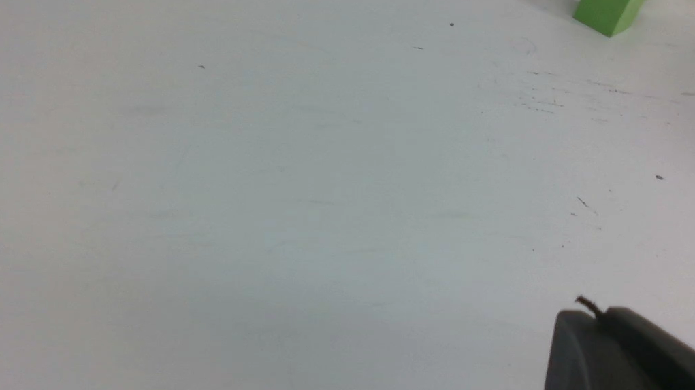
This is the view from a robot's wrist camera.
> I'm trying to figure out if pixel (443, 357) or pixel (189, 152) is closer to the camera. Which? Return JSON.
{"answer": "pixel (443, 357)"}
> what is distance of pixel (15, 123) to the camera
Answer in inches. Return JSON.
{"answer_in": 11.4}
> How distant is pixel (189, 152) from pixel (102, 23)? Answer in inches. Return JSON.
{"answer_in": 4.9}
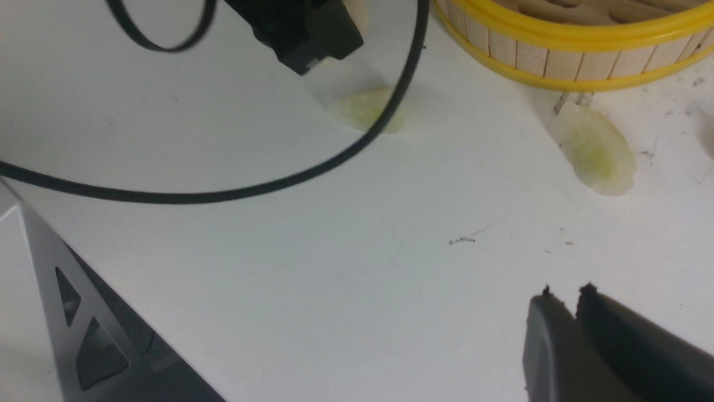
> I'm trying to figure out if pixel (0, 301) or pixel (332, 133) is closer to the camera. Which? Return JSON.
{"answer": "pixel (332, 133)"}
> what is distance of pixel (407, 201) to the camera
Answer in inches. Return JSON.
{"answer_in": 13.5}
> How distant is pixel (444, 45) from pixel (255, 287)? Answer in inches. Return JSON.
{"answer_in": 8.5}
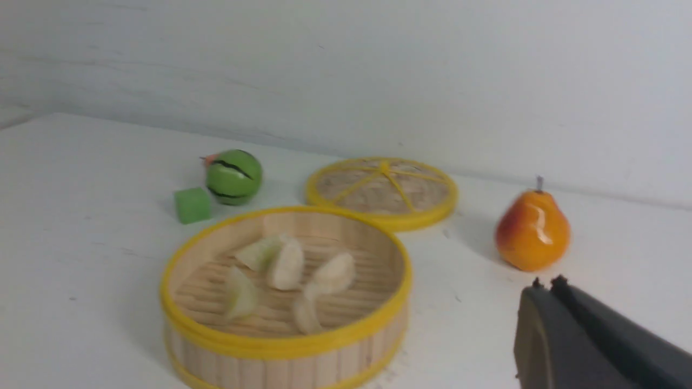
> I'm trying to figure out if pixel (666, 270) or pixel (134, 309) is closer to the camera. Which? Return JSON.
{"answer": "pixel (134, 309)"}
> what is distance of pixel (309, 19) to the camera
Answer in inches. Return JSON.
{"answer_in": 30.9}
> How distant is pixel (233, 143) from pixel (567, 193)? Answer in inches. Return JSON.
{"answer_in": 22.7}
